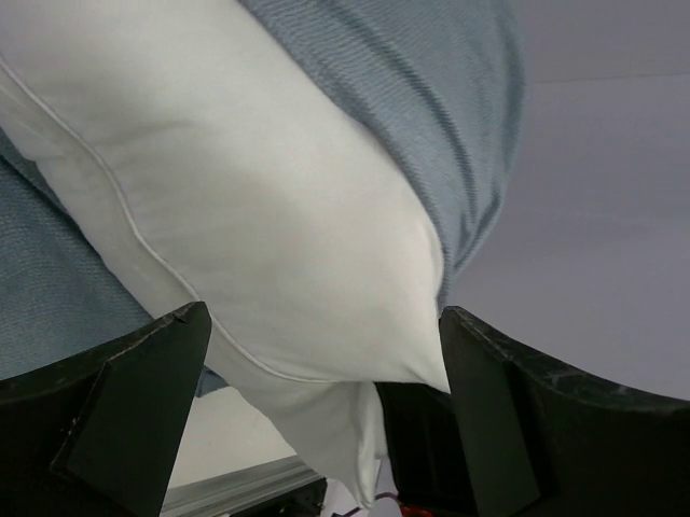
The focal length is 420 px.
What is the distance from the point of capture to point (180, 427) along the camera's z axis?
12.4 centimetres

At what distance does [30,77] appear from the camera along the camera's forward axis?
166mm

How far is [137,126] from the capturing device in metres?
0.173

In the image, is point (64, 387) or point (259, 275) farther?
point (259, 275)

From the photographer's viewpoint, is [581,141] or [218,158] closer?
[218,158]

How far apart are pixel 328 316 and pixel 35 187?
0.182 metres

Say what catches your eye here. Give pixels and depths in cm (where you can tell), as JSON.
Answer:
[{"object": "pillowcase", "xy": [431, 97]}, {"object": "pillow", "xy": [270, 206], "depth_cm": 18.5}]

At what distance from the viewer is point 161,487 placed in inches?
4.37

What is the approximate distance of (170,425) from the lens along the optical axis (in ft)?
0.382

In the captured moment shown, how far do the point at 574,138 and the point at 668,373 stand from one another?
400 mm

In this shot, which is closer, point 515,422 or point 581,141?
point 515,422

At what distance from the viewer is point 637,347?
24.63 inches

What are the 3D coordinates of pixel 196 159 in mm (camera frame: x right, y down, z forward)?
(-61, -41, 178)

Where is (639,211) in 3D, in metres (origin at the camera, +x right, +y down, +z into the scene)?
(0.470, -0.069, 0.657)

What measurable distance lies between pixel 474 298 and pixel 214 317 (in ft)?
2.086

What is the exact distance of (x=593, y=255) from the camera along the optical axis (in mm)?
677

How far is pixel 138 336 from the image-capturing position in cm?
10.5

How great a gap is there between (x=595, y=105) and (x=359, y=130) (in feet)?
2.270
